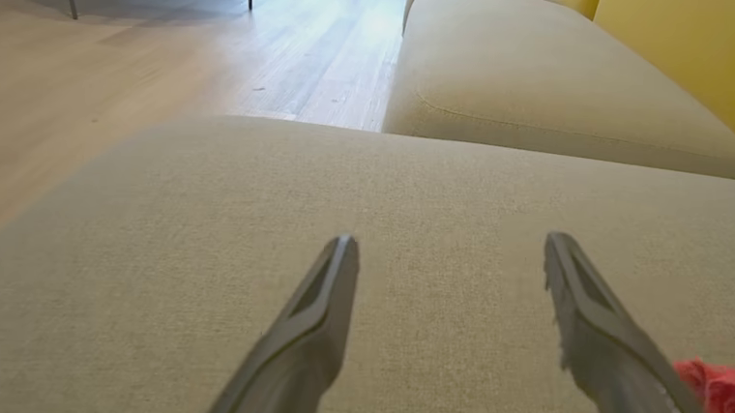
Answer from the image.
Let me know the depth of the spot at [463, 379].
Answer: 220 mm
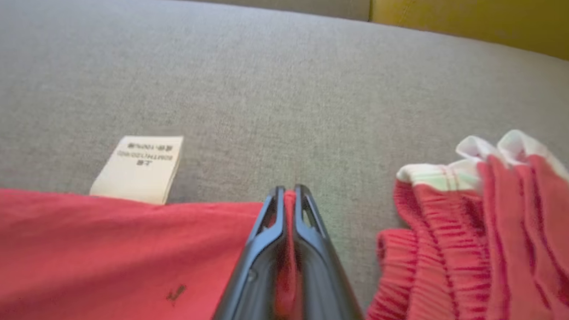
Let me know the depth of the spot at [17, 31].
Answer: 204 mm
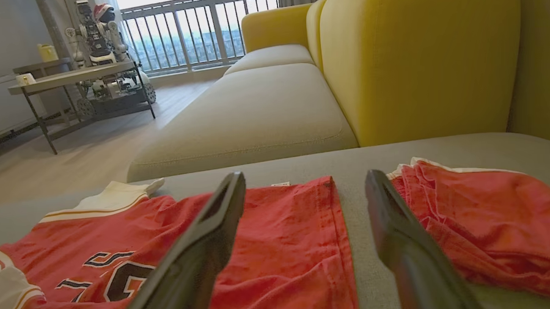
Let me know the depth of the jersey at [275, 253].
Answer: 284 mm
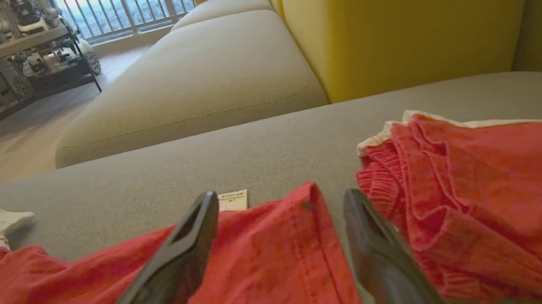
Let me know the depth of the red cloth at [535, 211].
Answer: 154 mm
